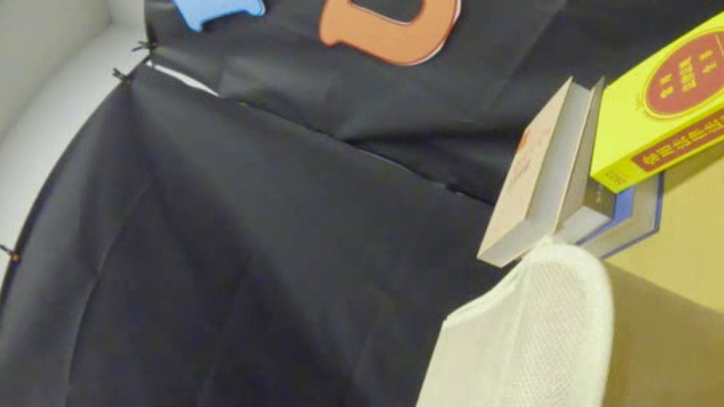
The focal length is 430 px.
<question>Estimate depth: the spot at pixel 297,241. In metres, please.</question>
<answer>1.103 m</answer>
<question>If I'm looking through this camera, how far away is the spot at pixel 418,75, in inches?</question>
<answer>35.9 in</answer>
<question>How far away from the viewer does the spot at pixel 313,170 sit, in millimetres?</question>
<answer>1162 mm</answer>
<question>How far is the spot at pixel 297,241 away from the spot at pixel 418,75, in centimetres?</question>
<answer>54.1 cm</answer>
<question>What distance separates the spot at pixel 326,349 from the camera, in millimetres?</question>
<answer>998 mm</answer>
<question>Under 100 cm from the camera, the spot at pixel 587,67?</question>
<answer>yes</answer>
